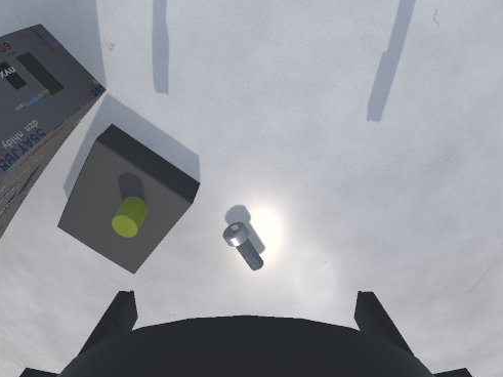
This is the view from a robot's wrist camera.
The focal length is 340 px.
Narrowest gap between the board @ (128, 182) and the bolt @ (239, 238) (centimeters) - 2.4 cm
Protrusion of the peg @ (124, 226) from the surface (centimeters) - 1.4 cm
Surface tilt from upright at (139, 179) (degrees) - 90°
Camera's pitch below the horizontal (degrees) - 57°
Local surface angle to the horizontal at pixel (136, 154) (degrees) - 90°
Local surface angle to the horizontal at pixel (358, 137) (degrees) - 0°
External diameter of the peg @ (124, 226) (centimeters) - 1.2 cm
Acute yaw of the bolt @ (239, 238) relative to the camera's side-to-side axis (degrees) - 63°
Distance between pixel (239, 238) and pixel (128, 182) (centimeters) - 5.8 cm
